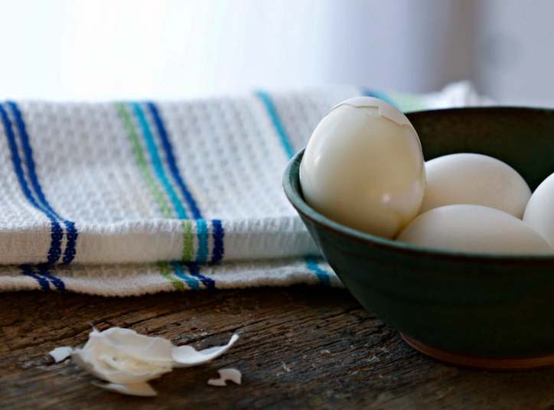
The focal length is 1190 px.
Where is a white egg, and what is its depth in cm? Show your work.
Location: (474, 231)
Edge pixels: (408, 225), (549, 245)
Apparent span = sqrt((549 - 408)^2 + (245 - 225)^2) = 142 px
True span ≈ 5.5 cm
Distance from the camera = focal length * true span / apparent span = 1190 * 5.5 / 142 = 46.1 cm
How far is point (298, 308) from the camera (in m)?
0.54
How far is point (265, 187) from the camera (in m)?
0.65
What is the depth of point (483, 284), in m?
0.43
